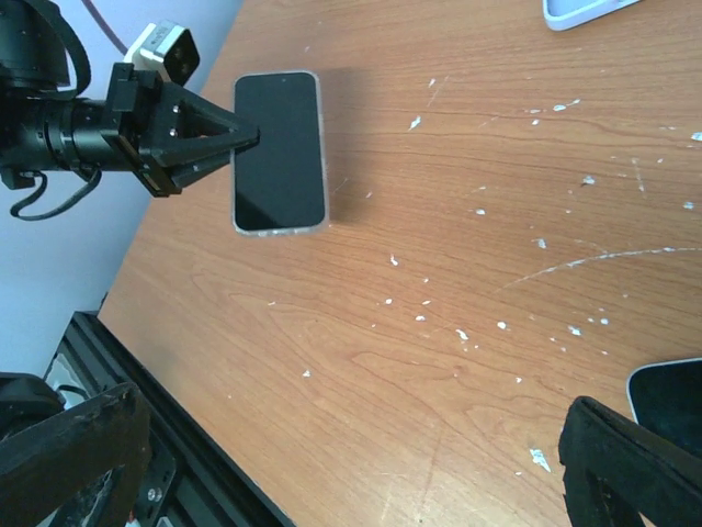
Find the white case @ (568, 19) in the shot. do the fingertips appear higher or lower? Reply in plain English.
The fingertips are lower in the shot.
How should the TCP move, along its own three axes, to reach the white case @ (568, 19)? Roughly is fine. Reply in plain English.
Approximately 14 cm to the right, 9 cm up and 26 cm forward.
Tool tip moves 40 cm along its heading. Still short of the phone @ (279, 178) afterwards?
No
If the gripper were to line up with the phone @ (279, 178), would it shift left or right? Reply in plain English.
The phone @ (279, 178)? left.
